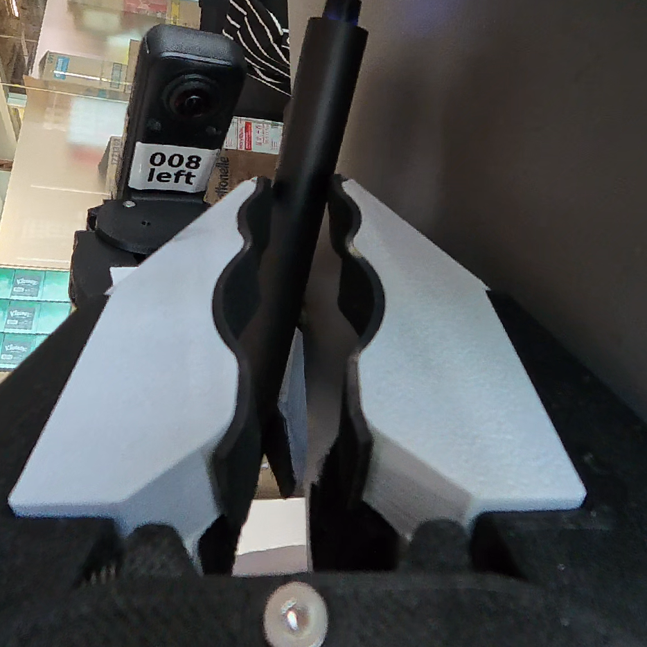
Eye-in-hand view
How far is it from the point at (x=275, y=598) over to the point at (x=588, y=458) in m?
0.041
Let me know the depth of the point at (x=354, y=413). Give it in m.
0.077
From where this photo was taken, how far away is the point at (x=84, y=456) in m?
0.072
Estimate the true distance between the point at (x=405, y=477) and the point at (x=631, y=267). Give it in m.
0.046
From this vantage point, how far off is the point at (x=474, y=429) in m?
0.076
